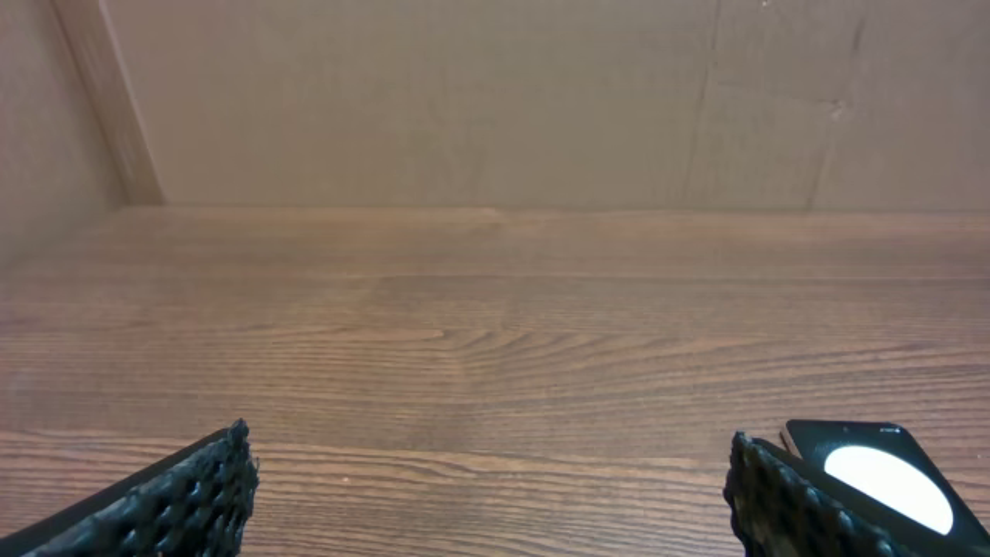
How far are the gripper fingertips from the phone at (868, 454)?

~11.8 inches

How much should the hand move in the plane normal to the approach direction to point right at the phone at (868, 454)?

right: 8.5 inches and down: 5.7 inches

